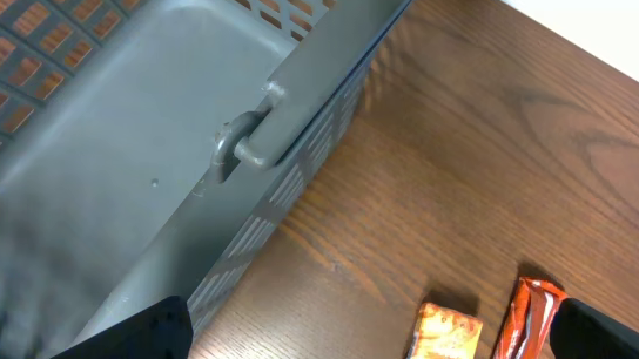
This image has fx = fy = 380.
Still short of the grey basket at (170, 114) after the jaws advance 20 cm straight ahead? Yep
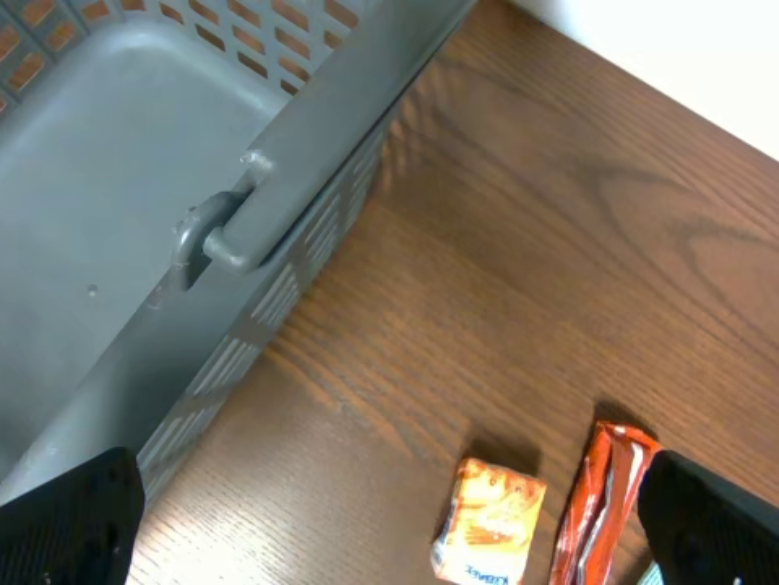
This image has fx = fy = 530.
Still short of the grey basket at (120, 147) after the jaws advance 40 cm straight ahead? Nope
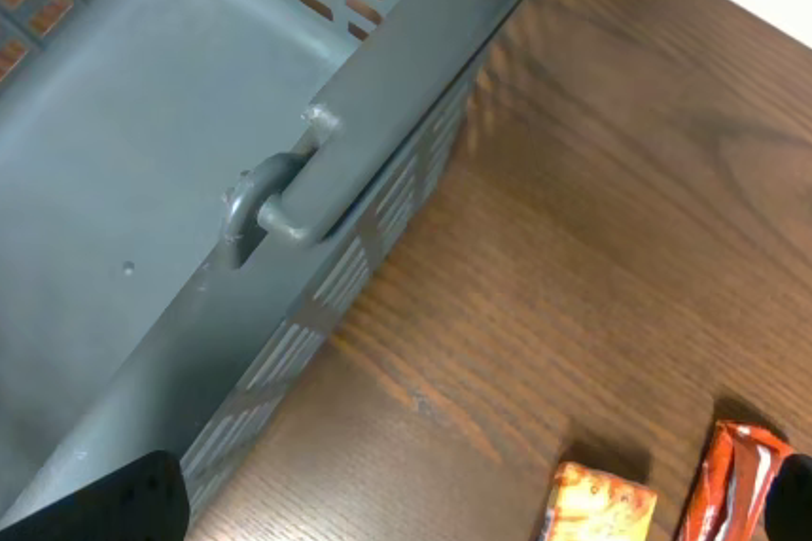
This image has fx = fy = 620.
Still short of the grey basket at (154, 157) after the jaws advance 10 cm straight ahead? Yep
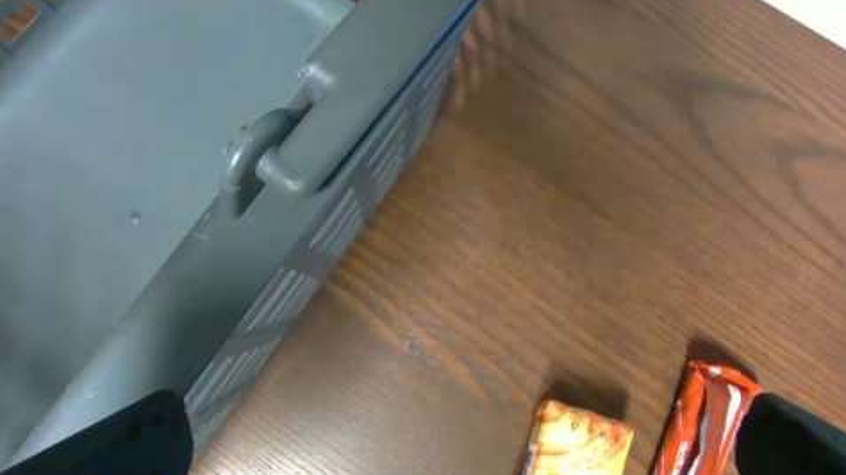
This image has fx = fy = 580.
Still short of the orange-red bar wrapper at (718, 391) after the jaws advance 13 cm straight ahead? Yep
